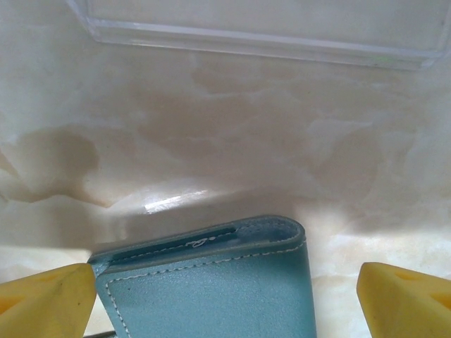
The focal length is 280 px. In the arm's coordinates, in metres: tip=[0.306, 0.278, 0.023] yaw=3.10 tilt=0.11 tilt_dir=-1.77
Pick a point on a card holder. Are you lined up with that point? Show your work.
Card holder: at (211, 292)
Spot straight below the gripper: (227, 276)
Error right in the image ≈ -0.005 m
Error up in the image ≈ -0.005 m
Image right, in the arm's axes = (cos(yaw), sin(yaw)) = (cos(3.10), sin(3.10)) = (-0.999, 0.042)
Image up, in the arm's axes = (-sin(yaw), cos(yaw)) = (-0.042, -0.999)
Move = error right * image right + error up * image up = -0.005 * (-0.999, 0.042) + (-0.005) * (-0.042, -0.999) = (0.005, 0.005) m
Goal = tip + move = (0.306, 0.278) + (0.005, 0.005) = (0.311, 0.283) m
Distance to move = sqrt(0.005^2 + 0.005^2) = 0.007 m
Lined up (within 0.02 m)? 0.007 < 0.02, so yes
